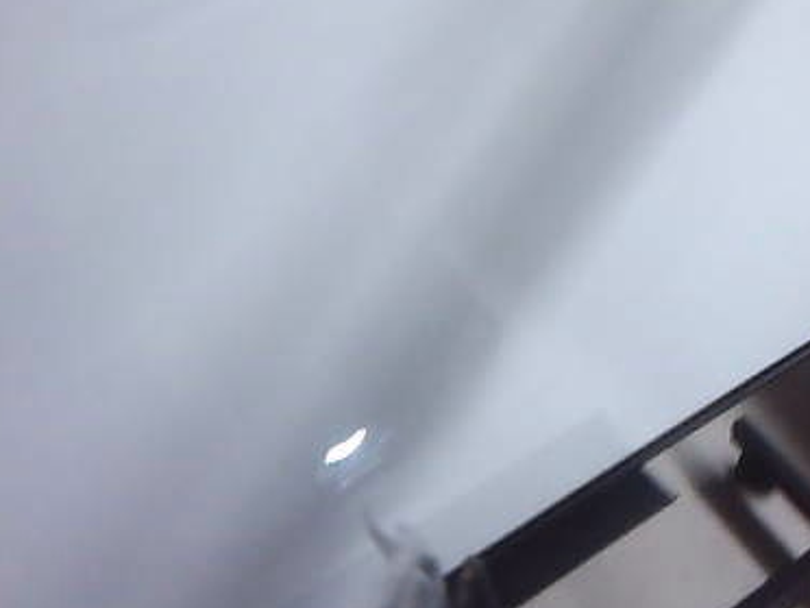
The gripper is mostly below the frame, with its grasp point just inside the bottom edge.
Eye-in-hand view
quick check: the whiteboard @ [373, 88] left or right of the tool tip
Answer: left
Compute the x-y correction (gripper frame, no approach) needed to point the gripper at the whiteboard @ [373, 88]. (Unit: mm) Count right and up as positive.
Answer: -50, -51
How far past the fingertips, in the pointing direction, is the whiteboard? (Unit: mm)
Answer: 251
